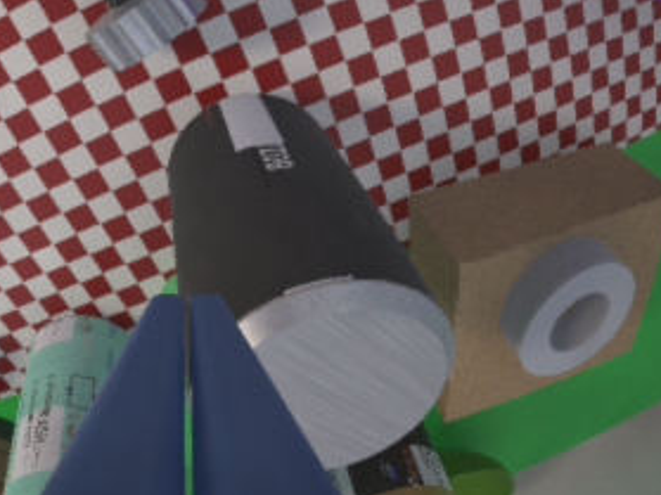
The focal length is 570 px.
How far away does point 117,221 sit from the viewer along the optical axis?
22.2cm

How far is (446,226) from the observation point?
234 mm

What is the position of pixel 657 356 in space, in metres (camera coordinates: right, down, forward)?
(0.276, 0.087, 0.420)

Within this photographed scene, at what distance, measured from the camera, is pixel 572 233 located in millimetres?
224

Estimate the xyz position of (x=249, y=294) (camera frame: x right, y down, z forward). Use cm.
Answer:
(-1.7, 1.0, 11.8)

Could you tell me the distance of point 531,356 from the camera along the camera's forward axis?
231 mm

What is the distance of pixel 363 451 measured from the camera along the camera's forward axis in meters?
0.15

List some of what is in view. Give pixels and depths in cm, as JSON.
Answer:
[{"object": "box", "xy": [512, 233], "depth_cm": 22.6}, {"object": "can", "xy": [306, 273], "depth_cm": 11.8}]

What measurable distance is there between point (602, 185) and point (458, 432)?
212 mm

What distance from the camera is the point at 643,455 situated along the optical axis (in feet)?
1.66

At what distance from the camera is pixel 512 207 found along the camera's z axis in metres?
0.24

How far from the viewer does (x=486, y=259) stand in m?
0.22
